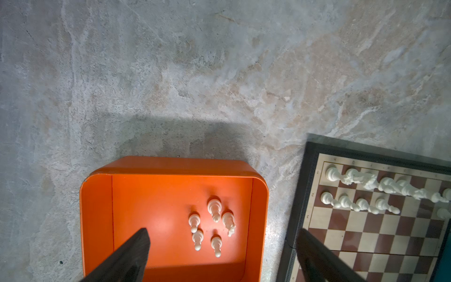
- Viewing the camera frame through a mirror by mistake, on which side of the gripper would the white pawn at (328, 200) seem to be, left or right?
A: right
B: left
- B: left
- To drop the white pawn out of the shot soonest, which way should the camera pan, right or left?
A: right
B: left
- B: left
